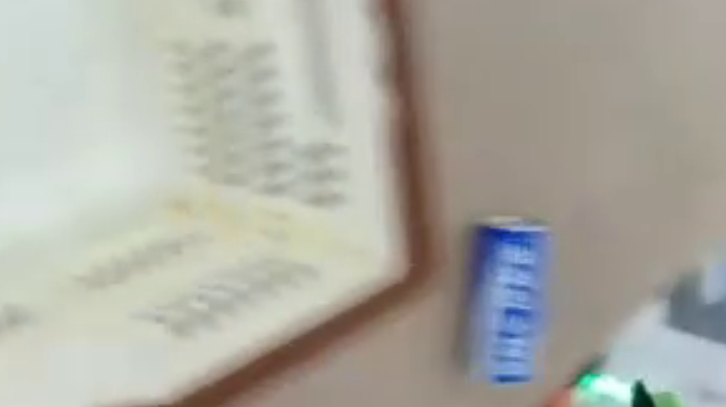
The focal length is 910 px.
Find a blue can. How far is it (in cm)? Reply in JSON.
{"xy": [506, 322], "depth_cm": 71.2}
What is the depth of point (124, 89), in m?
0.496
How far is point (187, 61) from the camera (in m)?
0.475
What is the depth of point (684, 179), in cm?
95.4
